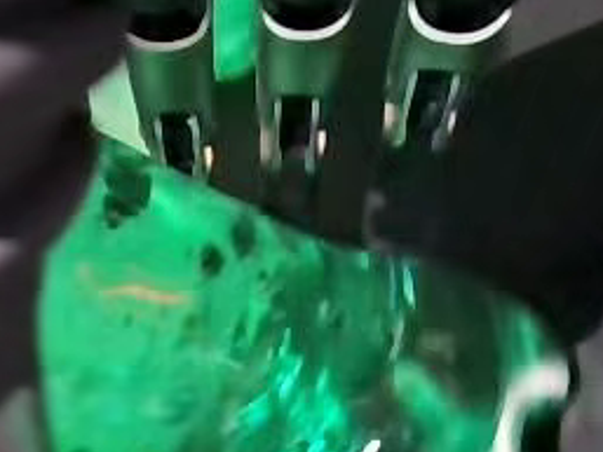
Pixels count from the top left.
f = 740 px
Question: what is distance between the spot at pixel [12, 183] and the spot at pixel [36, 78]
(in centimetres) Leave out the unit.
Answer: 1

Question: How far does the spot at pixel [12, 183] lie from the point of view of this shot? (in centimetres) Leave out the unit.
Answer: 6

Question: Along the viewing direction, how far away is the spot at pixel [36, 78]? (in centimetres) Leave out the unit.
Answer: 6

Question: Can you tell how far the spot at pixel [92, 3] is from the camera? (in centimetres) Leave out the unit.
Answer: 6

